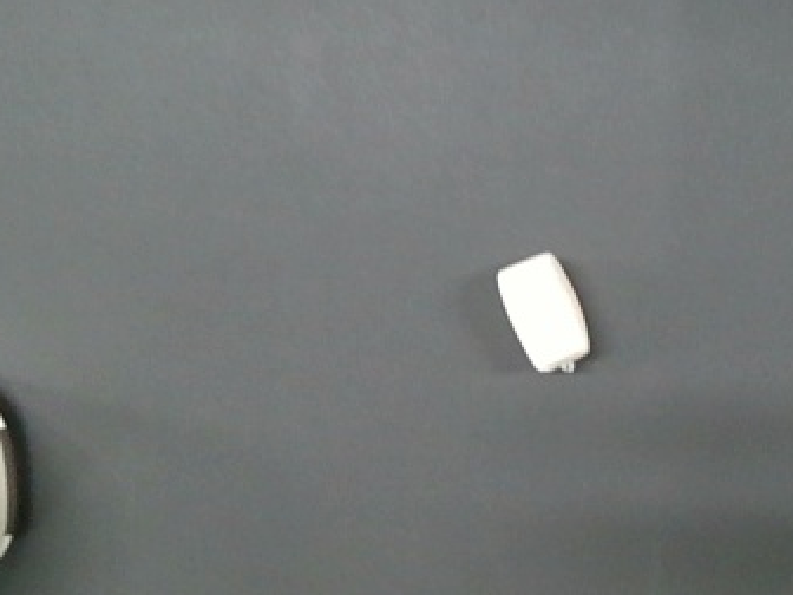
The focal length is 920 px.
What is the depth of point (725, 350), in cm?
53.8
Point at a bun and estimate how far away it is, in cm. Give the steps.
Position in the image: (541, 308)
Edge pixels: (520, 262), (572, 368)
Apparent size = sqrt((572 - 520)^2 + (368 - 262)^2) = 118 px
Real size: about 6.6 cm
Depth = focal length * real size / apparent size = 920 * 6.6 / 118 = 51.5 cm
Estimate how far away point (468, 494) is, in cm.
56.5
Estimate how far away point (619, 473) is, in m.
0.556
